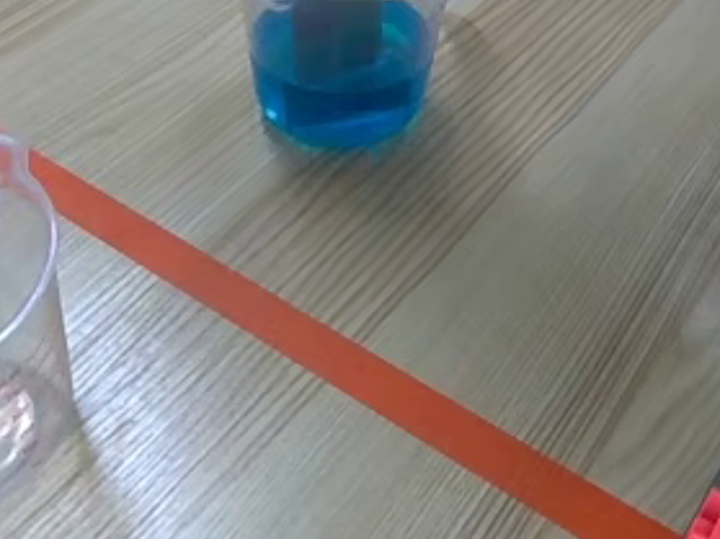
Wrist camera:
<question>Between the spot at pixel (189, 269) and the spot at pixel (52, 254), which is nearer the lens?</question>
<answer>The spot at pixel (52, 254)</answer>
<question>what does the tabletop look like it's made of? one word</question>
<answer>wood</answer>
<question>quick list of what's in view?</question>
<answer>two clear cups, blue liquid, tape strip, tabletop, red object</answer>
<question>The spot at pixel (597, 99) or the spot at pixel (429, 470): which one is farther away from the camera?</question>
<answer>The spot at pixel (597, 99)</answer>
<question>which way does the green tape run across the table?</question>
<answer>the tape is orange-red, running from upper left to lower right</answer>
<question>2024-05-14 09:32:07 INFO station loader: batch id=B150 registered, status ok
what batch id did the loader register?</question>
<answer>The loader registered batch id B150.</answer>
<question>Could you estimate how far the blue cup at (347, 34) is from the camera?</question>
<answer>Roughly 38.9 cm</answer>
